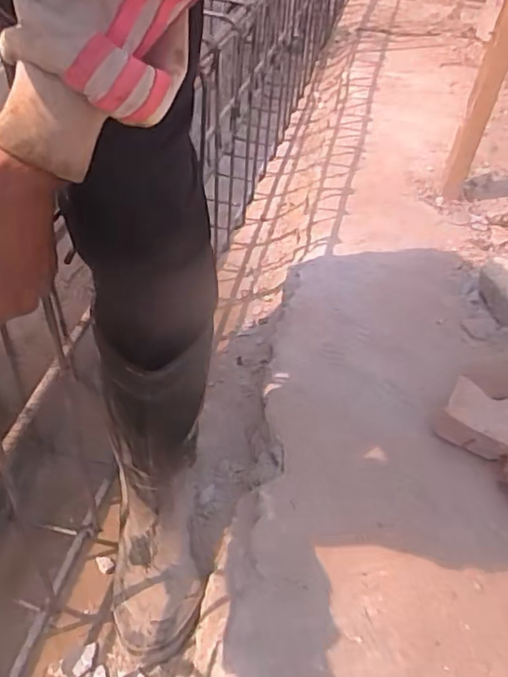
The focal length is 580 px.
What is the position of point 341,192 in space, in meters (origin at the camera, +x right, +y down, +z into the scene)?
(0.189, -0.317, 1.285)

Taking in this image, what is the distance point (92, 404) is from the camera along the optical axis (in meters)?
0.824

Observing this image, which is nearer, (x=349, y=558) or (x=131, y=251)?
(x=131, y=251)

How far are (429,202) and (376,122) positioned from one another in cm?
44.5

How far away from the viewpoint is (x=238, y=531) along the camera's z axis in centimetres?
68.2

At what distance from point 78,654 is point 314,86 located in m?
1.752

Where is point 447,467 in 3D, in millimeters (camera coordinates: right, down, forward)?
(247, 165, 743)

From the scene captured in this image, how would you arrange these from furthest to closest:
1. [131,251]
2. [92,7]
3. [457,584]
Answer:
1. [457,584]
2. [131,251]
3. [92,7]

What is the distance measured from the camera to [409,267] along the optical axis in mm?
1096

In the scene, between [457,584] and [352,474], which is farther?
[352,474]

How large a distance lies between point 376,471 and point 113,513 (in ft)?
1.150

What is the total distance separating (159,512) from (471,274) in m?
0.719

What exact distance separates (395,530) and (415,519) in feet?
0.105

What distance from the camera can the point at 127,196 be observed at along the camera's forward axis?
463 millimetres

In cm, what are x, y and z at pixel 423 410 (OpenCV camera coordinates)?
(23.5, 10.1, 80.9)

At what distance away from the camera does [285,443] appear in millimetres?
736

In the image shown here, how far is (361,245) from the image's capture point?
114.6 cm

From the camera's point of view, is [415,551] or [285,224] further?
[285,224]

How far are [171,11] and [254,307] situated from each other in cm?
77.8

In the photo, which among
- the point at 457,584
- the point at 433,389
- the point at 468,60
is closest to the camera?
the point at 457,584

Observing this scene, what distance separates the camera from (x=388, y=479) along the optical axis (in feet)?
2.380

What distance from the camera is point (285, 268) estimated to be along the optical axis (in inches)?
46.93

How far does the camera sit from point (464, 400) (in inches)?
31.16
